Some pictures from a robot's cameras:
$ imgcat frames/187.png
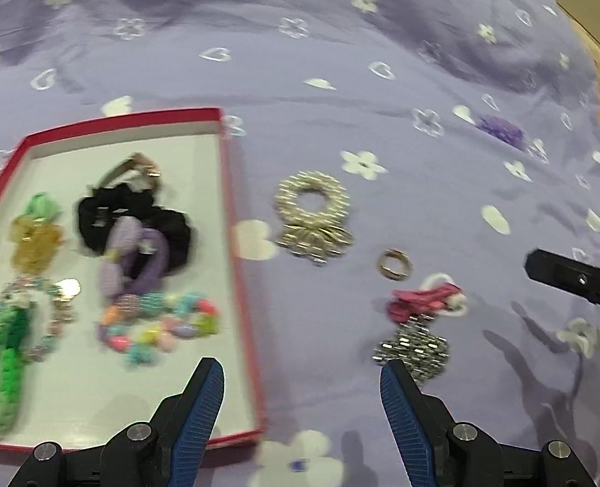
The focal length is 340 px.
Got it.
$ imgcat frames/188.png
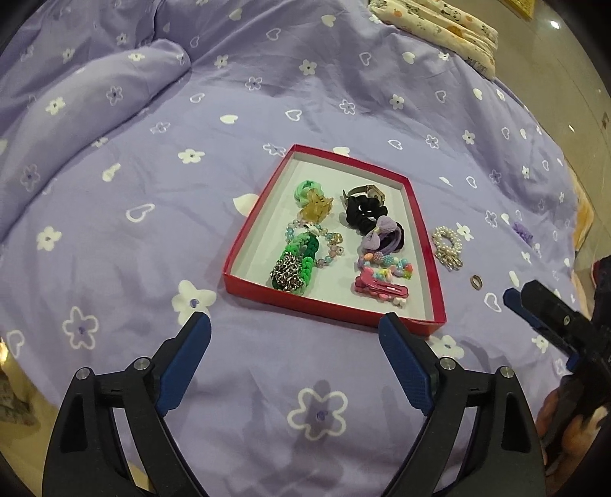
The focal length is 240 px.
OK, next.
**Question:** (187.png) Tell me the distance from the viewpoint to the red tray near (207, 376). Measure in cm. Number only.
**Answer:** 9.7

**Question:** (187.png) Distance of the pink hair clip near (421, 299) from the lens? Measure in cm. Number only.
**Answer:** 20.8

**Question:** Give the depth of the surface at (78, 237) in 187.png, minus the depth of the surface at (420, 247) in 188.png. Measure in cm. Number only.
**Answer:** -6.1

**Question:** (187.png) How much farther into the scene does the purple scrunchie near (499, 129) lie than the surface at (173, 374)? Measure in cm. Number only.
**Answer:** 25.2

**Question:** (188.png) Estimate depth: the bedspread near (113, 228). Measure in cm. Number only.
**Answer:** 21.4

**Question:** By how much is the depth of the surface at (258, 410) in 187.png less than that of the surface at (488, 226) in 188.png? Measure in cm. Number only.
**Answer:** 24.5

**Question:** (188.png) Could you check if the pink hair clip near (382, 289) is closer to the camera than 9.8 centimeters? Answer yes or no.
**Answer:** No

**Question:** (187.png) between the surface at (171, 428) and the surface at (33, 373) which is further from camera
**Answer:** surface at (33, 373)

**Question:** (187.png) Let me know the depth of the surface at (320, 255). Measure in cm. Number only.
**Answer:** 23.1

